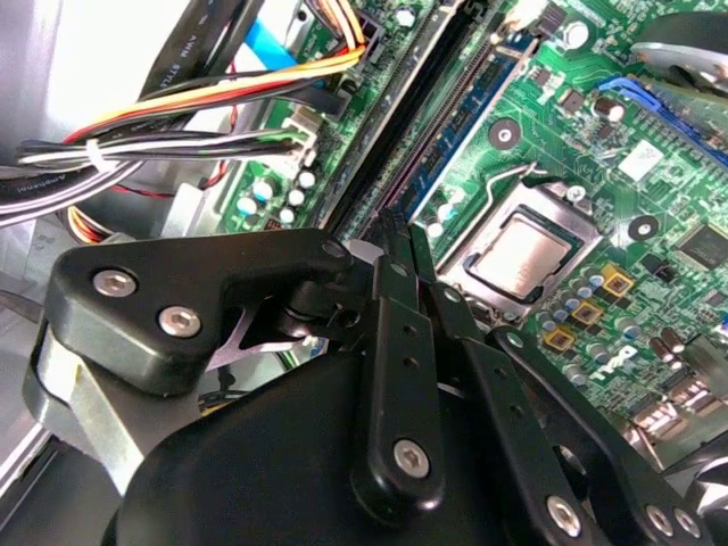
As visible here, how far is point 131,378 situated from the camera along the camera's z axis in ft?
0.230

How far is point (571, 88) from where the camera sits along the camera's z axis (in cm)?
16.1

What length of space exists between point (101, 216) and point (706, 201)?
26.6 cm

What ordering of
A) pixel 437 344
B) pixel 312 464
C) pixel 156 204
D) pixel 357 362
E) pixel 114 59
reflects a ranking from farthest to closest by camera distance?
pixel 156 204, pixel 114 59, pixel 437 344, pixel 357 362, pixel 312 464

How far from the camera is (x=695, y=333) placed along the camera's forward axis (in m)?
0.216

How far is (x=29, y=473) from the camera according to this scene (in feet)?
0.571

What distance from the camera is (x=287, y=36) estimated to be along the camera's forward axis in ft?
0.538

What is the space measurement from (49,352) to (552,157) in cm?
17.1

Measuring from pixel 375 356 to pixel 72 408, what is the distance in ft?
0.178

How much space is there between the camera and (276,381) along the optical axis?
0.255 feet

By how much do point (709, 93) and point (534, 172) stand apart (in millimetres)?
66

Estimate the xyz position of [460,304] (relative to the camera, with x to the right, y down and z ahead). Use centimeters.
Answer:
(2.7, 1.0, 12.7)

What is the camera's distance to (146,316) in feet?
0.234

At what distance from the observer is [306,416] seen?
72mm

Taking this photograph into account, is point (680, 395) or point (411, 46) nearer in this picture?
point (411, 46)

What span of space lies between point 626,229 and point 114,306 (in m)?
0.193

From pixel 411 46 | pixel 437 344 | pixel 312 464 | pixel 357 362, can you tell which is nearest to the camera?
pixel 312 464

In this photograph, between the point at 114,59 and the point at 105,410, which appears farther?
the point at 114,59

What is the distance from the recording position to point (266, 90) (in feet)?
0.402

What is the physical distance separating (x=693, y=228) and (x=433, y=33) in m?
0.141

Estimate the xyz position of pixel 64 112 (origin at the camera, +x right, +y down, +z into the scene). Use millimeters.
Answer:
(-128, -67, 191)

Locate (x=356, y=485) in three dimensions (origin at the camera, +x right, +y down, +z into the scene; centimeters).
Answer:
(-0.1, 3.1, 6.4)

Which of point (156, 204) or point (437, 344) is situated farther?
point (156, 204)
